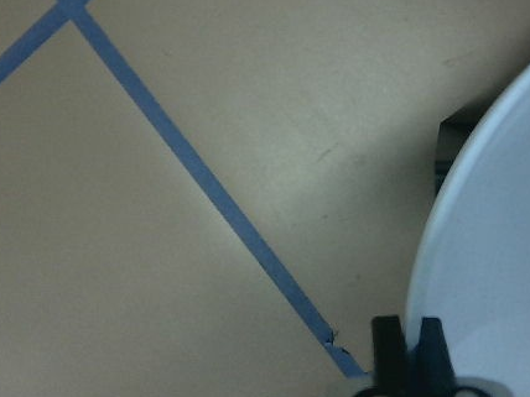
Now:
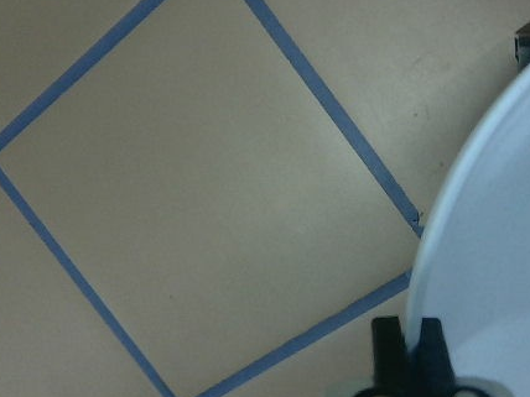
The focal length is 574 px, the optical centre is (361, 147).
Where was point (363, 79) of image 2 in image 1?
[261, 173]
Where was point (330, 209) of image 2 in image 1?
[226, 325]
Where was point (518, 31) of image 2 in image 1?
[443, 121]
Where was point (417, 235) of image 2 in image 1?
[334, 359]
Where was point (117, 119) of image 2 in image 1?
out of view
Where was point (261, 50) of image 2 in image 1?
[136, 134]
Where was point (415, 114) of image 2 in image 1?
[325, 215]
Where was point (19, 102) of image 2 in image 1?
out of view
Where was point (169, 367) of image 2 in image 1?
out of view
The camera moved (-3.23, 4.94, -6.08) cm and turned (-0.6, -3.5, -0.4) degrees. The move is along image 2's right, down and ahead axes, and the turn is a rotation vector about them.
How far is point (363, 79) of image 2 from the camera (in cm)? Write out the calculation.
In image 1: (261, 173)
Lens distortion: small
Without the rotation = (261, 173) rotated by (0.6, 3.5, 0.4) degrees = (297, 166)
Parallax in y = 166 - 79 = 87 px
Pixels from centre = 166 - 147 = 19 px
Depth = (focal length * move down - pixels from centre * move ahead) / parallax = (574 * 4.94 - 19 * (-6.08)) / 87 = (2835.56 - (-115.52)) / 87 = 2951.08 / 87 = 33.9 cm
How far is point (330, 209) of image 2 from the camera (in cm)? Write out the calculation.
In image 1: (226, 325)
Lens distortion: small
Without the rotation = (226, 325) rotated by (0.6, 3.5, 0.4) degrees = (262, 315)
Parallax in y = 315 - 209 = 106 px
Pixels from centre = 315 - 147 = 168 px
Depth = (focal length * move down - pixels from centre * move ahead) / parallax = (574 * 4.94 - 168 * (-6.08)) / 106 = (2835.56 - (-1021.44)) / 106 = 3857 / 106 = 36.4 cm
